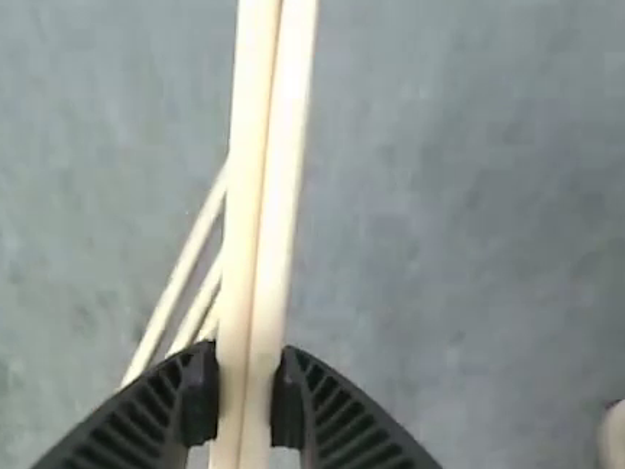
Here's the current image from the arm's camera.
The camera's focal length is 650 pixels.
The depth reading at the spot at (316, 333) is 28.0 cm.
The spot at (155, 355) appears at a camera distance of 28.1 cm.
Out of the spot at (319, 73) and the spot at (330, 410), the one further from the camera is the spot at (319, 73).
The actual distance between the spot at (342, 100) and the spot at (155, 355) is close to 13.9 cm.
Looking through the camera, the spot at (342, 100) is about 29.4 cm away.
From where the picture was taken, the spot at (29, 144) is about 29.7 cm away.
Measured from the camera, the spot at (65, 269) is 28.8 cm away.
